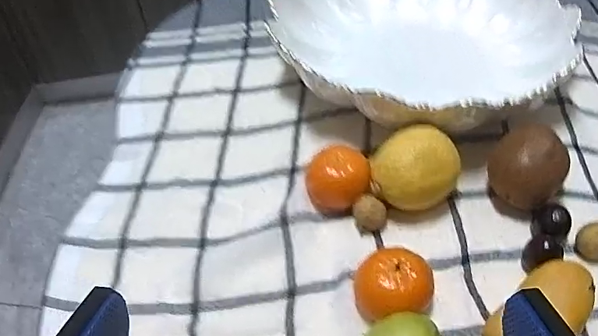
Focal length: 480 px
Q: If the image were mirrored left to right before planning, on which side, right or left, would the lemon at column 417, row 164 appear?
[A] left
[B] right
A: [A] left
Q: Right or left: which direction should I push the white scalloped bowl at column 404, row 30 to close its gap with the photo's centre line?
[A] left
[B] right
A: [A] left
